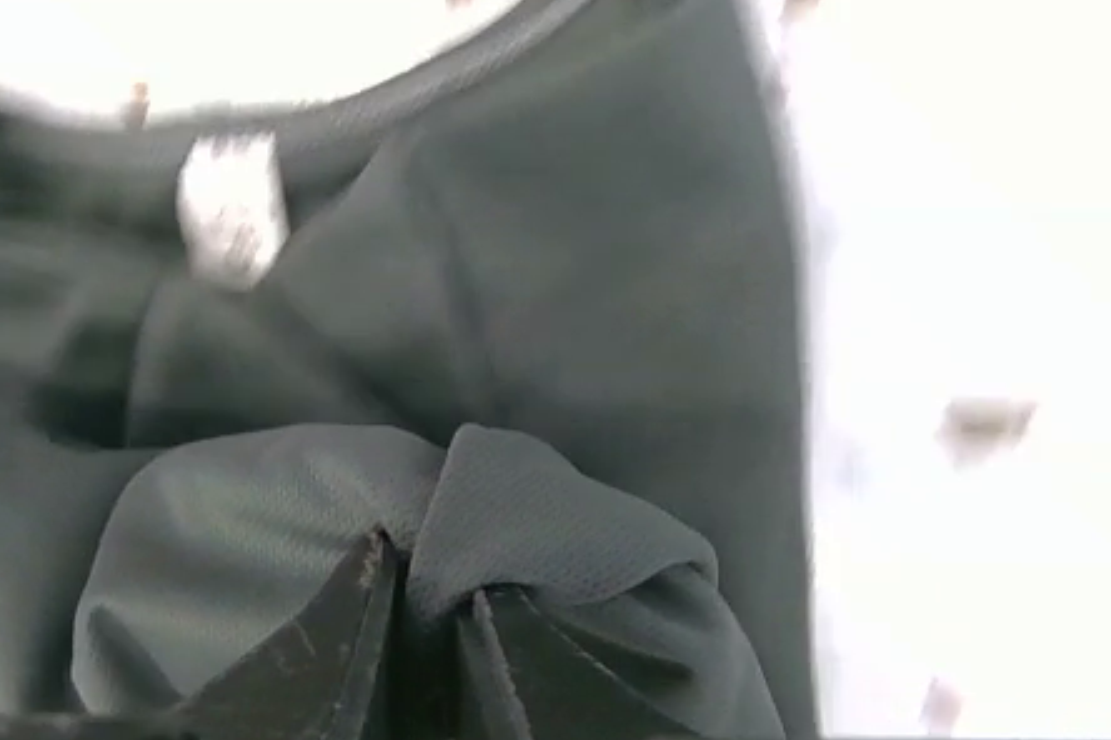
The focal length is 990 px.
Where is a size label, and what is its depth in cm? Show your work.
Position in the image: (228, 186)
Edges: (221, 136), (243, 289)
Apparent size = √((243 − 221)² + (289 − 136)²) = 155 px
True size ≈ 3.6 cm
Depth = focal length × true size ÷ apparent size = 990 × 3.6 ÷ 155 = 23.0 cm
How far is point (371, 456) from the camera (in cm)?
15.8
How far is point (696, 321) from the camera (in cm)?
20.2
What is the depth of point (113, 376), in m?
0.232
